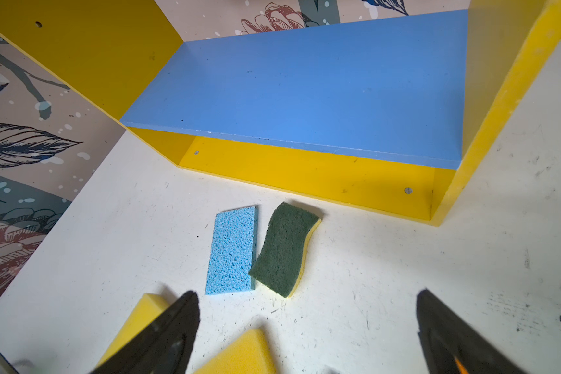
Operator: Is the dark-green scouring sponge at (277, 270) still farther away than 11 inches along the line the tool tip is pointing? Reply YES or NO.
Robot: NO.
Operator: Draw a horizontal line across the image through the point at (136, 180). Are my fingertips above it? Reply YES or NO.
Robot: NO.
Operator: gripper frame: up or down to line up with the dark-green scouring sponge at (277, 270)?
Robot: Down.
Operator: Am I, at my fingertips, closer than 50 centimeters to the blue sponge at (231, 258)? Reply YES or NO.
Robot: YES.
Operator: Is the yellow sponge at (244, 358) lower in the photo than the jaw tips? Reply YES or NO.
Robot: YES.
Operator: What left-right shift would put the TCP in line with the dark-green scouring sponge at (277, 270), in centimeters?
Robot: Left 4.3 centimeters.
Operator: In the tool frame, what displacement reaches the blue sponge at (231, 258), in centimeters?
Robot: Left 11.7 centimeters, down 16.5 centimeters and forward 18.4 centimeters.
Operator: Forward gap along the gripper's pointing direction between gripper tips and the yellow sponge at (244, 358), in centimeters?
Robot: 7.8 centimeters.
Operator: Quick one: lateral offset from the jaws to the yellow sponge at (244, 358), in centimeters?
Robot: Left 7.5 centimeters.
